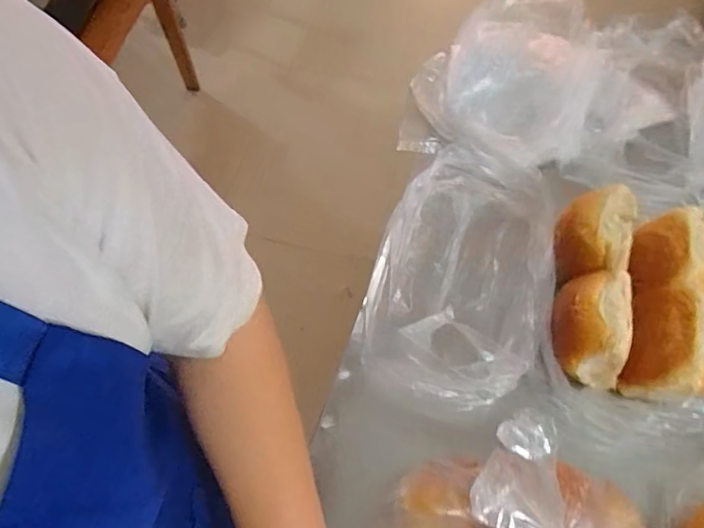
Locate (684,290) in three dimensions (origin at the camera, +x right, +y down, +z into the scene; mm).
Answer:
(362, 29, 602)

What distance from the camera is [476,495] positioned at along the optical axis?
1.332 feet

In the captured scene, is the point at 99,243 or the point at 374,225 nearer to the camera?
the point at 99,243

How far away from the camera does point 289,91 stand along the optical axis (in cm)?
212.2

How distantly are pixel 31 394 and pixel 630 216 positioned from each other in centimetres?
62.2

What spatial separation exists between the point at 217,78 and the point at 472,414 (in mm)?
1869

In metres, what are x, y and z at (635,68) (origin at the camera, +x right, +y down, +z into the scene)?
(0.469, -0.324, 0.917)

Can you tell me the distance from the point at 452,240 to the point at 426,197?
0.07 m

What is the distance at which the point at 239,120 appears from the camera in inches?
82.15

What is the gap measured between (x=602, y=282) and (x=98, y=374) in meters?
0.54

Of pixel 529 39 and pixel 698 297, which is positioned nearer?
pixel 698 297

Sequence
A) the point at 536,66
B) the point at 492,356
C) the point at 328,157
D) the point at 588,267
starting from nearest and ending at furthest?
the point at 492,356
the point at 588,267
the point at 536,66
the point at 328,157

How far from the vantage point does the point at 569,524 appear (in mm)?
414

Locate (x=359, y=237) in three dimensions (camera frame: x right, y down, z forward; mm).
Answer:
(21, -85, 1723)

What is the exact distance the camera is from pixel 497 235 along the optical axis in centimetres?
72.3

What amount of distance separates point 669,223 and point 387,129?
4.365 ft

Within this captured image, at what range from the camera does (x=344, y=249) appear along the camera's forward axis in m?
1.71

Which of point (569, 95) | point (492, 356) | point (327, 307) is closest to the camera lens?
point (492, 356)

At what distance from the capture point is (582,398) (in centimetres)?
61.8

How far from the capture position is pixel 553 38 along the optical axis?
0.96 metres

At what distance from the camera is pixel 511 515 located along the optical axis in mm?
403

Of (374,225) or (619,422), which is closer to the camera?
(619,422)

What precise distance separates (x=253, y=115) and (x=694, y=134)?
1613 millimetres
